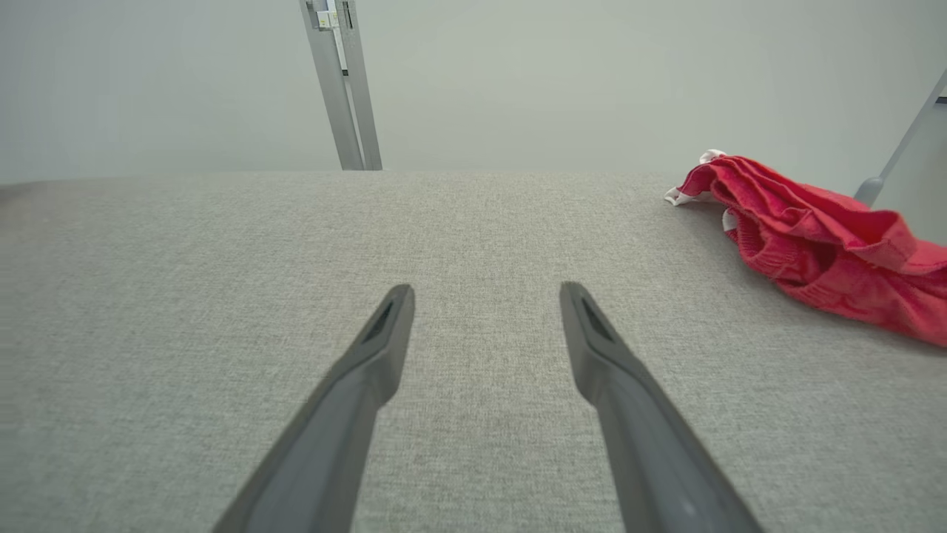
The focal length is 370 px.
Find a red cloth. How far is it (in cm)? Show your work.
Position in the image: (840, 254)
Opposite edges: (800, 300), (839, 195)
Apparent span = √((839 − 800)² + (300 − 195)²) = 112 px
True span ≈ 5.8 cm
Depth = focal length × true span / apparent span = 370 × 5.8 / 112 = 19.2 cm
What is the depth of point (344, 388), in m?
0.074
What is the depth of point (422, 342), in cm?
18.2
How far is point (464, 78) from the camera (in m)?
0.579
